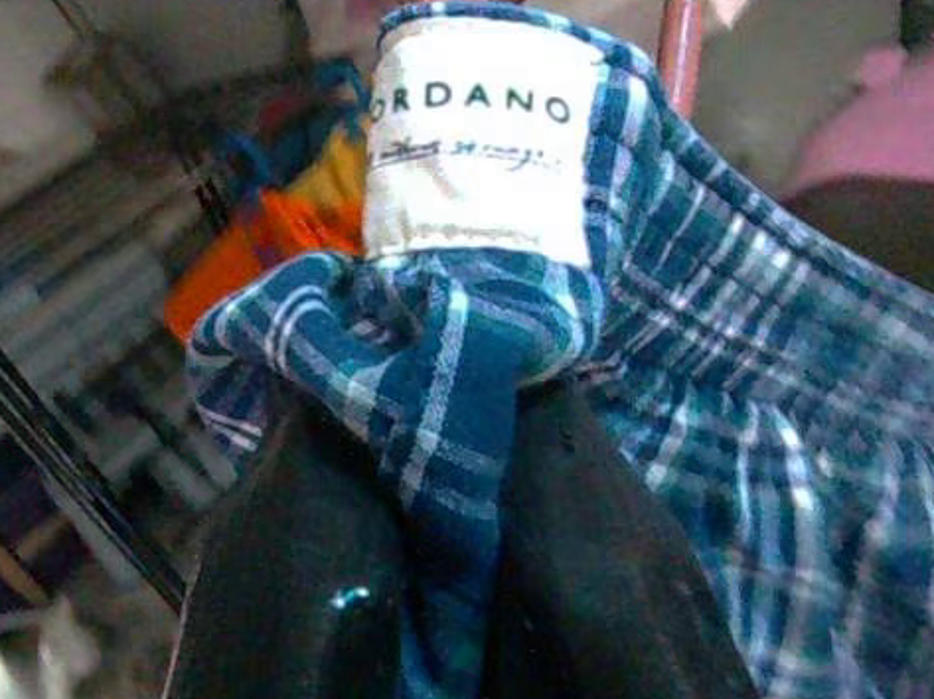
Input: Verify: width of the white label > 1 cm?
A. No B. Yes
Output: B.
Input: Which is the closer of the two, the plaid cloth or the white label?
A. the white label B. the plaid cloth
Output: A.
